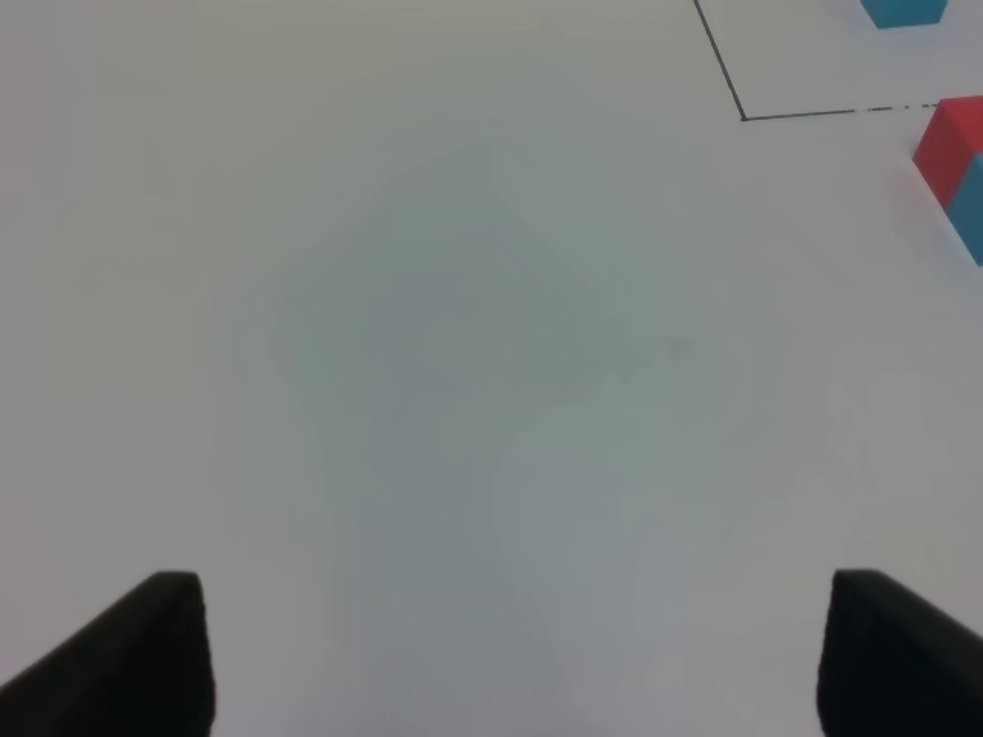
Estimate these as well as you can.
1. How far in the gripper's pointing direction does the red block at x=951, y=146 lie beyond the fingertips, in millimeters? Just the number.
368
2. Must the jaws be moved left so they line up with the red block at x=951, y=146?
no
